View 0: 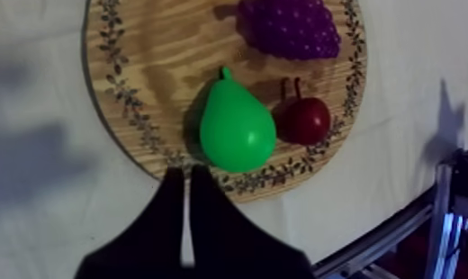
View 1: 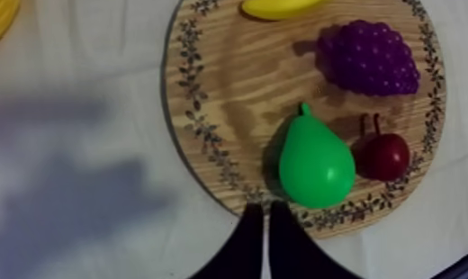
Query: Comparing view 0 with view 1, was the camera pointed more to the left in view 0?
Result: No
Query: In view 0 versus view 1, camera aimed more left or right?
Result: Right
